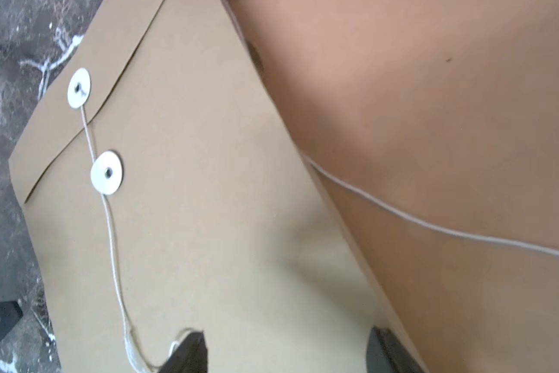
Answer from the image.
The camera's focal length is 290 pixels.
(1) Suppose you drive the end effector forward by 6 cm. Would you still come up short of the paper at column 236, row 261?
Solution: Nope.
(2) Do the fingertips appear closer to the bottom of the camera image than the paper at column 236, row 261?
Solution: Yep.
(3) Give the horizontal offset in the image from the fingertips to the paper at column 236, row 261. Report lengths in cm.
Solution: Left: 2.6 cm.
